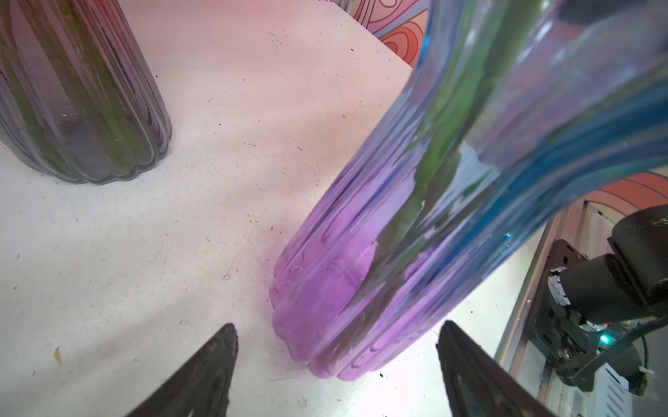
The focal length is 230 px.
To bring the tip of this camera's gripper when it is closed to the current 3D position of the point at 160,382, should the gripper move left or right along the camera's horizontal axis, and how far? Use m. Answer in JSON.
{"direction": "left", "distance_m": 0.108}

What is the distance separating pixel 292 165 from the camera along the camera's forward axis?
27.4 cm

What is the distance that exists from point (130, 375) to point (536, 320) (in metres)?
0.364

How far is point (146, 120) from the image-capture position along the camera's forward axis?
0.185 metres

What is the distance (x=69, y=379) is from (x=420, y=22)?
2.529ft

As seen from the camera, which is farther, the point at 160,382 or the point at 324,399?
the point at 324,399

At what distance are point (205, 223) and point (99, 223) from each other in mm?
73

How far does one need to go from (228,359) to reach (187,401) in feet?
0.079

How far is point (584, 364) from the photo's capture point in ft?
0.770

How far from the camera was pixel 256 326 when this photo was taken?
17.7 cm

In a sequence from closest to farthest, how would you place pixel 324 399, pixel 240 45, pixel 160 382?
pixel 160 382 → pixel 324 399 → pixel 240 45

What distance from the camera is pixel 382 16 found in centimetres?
64.1

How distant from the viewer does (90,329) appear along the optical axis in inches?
5.79

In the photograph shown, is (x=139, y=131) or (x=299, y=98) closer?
(x=139, y=131)

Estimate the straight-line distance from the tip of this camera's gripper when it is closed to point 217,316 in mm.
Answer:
120

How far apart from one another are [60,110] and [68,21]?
5.0 cm

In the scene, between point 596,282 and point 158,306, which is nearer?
point 158,306

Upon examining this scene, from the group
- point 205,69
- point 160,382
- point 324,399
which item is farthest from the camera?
point 205,69

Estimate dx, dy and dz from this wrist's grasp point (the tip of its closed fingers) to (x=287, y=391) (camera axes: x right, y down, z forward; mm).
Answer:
(-33, 70, 68)

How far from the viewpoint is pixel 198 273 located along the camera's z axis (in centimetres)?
18.3

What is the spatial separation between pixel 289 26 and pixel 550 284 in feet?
1.934

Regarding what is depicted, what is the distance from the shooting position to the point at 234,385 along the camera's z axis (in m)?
0.155

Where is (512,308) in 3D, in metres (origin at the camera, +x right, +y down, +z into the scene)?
(0.201, 0.111, 0.266)

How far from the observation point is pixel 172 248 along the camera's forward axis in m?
0.186

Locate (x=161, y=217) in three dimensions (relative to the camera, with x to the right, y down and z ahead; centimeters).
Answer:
(-14.7, 1.0, 19.7)

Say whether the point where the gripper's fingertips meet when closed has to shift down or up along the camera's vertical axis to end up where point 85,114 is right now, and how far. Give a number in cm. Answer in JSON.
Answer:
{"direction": "up", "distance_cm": 10.6}

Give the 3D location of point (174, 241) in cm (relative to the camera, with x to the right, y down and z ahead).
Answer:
(-13.2, 2.8, 19.0)
